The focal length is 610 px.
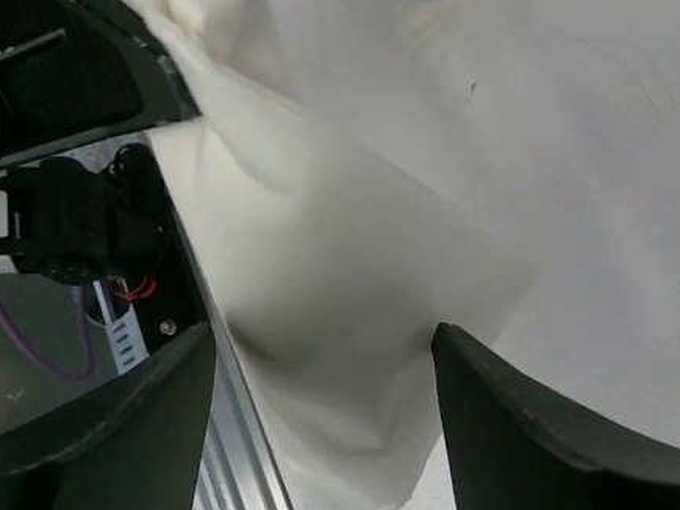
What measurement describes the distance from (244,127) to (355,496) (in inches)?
4.10

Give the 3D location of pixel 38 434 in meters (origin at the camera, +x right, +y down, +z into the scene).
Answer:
(-0.041, 0.024, 0.081)

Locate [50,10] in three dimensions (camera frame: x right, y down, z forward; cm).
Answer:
(-6.1, -5.1, 12.7)

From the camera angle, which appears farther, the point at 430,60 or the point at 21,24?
the point at 430,60

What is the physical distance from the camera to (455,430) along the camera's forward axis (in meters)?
0.126

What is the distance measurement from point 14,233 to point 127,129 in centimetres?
34.0

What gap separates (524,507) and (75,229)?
1.390 ft

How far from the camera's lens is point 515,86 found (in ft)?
1.411

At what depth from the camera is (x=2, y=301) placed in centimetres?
66.7

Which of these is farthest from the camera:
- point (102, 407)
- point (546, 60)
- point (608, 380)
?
point (546, 60)

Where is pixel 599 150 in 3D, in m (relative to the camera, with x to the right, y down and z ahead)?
(0.168, -0.067, 0.398)

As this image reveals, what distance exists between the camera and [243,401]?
19.83 inches

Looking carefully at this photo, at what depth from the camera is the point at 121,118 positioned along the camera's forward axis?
0.439 feet

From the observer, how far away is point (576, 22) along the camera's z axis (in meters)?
0.416

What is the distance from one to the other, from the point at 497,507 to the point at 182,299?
0.470m

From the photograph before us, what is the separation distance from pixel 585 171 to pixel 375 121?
0.161 meters

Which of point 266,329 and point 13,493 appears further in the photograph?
point 266,329

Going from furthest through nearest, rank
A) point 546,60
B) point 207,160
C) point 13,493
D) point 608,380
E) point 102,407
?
point 546,60 > point 608,380 > point 207,160 > point 102,407 > point 13,493

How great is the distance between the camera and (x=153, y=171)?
0.564m

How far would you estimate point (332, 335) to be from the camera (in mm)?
138

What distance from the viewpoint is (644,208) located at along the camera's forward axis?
38.1 cm

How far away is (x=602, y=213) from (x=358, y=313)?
0.307m

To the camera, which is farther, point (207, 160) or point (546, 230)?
point (546, 230)
